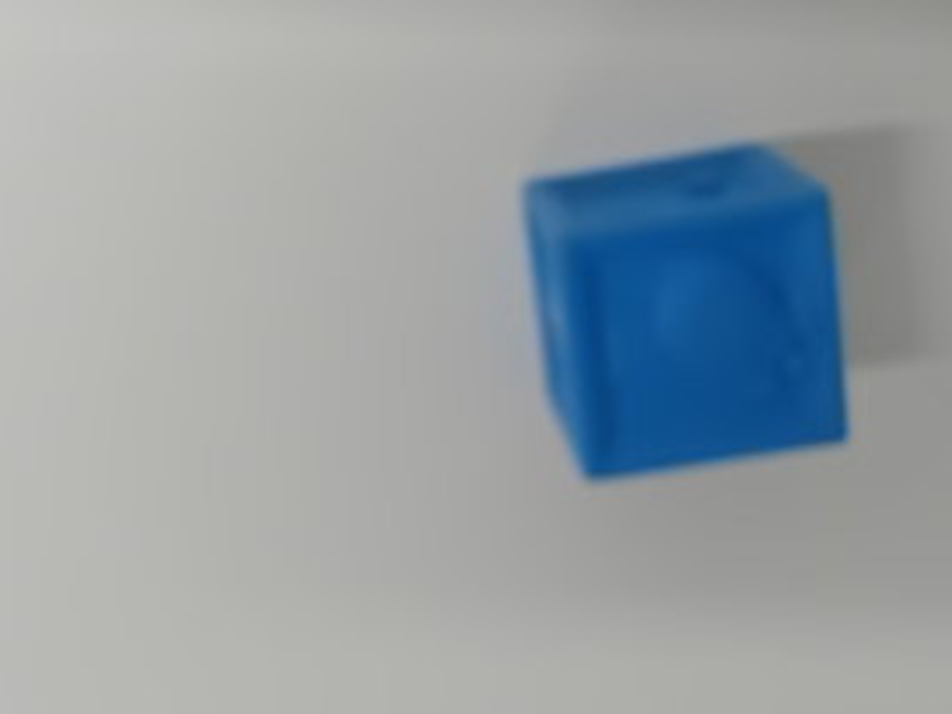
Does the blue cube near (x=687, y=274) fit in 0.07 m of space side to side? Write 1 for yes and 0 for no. 1
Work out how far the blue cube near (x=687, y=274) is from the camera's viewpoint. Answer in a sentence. The distance between the lens and the blue cube near (x=687, y=274) is 0.355 m.
